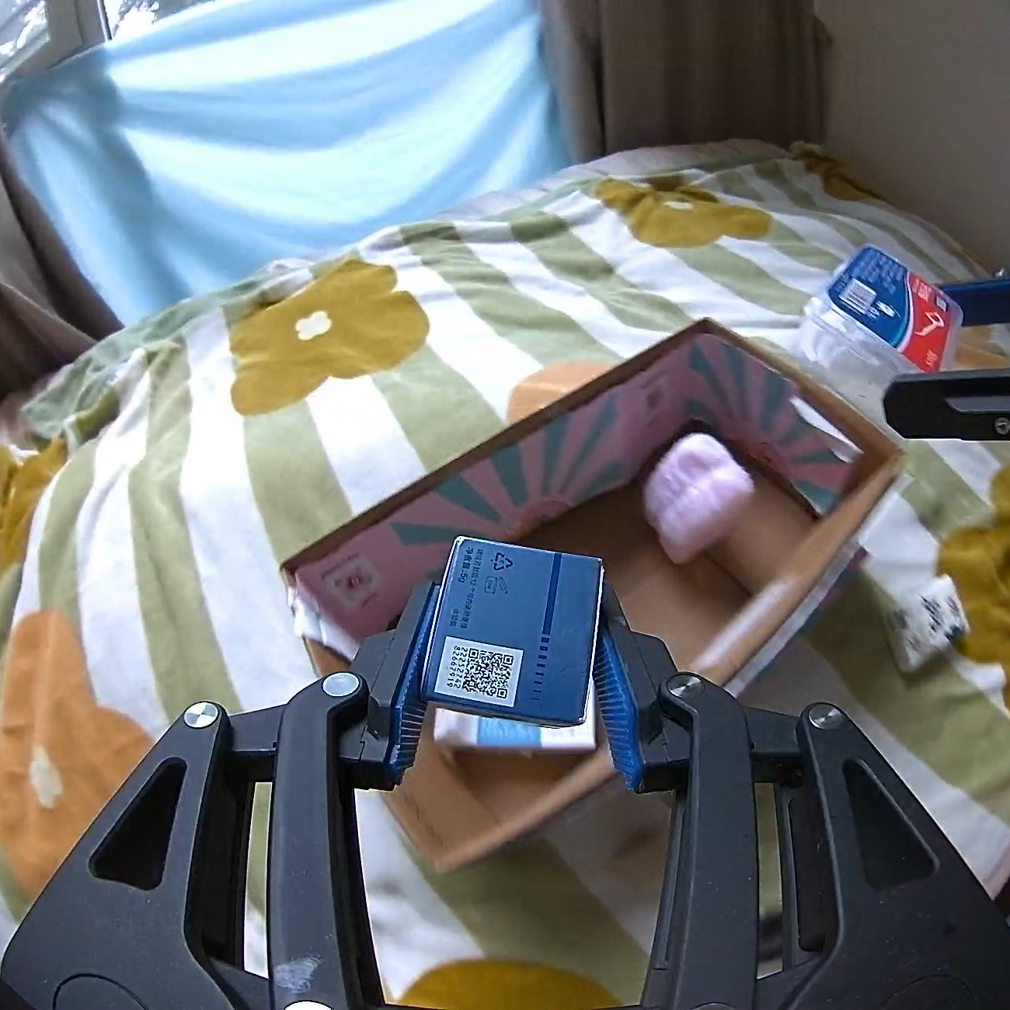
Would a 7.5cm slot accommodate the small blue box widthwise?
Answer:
yes
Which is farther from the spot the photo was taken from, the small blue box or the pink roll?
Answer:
pink roll
